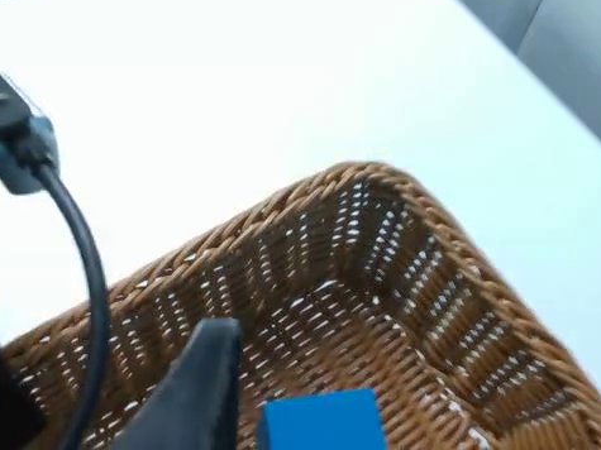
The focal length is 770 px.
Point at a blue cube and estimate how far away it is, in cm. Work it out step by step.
Pixel: (323, 426)
Edges: (262, 419), (380, 419)
Span in the image = 380 − 262 = 118 px
Physical span ≈ 4.9 cm
Distance from the camera = focal length × physical span ÷ span in the image = 770 × 4.9 ÷ 118 = 32.0 cm
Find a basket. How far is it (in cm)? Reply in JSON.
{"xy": [425, 262], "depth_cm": 46.3}
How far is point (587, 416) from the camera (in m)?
0.377
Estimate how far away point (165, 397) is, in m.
0.090
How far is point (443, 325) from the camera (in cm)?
47.5
